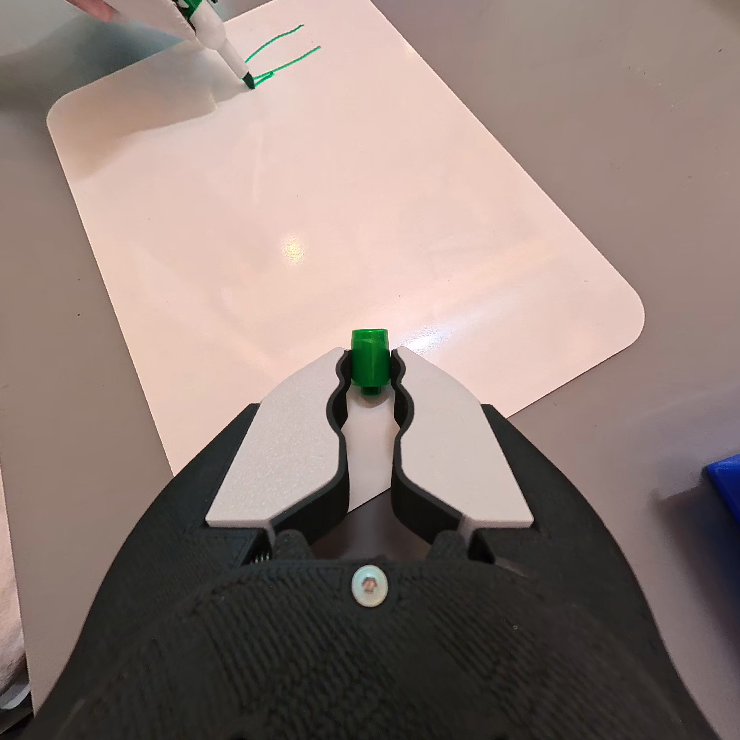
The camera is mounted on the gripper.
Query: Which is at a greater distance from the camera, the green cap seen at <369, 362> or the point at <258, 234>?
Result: The point at <258, 234>.
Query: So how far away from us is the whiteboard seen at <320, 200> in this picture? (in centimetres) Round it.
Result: About 18 cm.
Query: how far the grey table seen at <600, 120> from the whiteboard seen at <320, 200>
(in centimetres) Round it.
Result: About 17 cm.
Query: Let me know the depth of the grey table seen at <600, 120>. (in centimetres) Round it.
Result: About 18 cm.
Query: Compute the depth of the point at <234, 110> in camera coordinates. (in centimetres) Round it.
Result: About 20 cm.
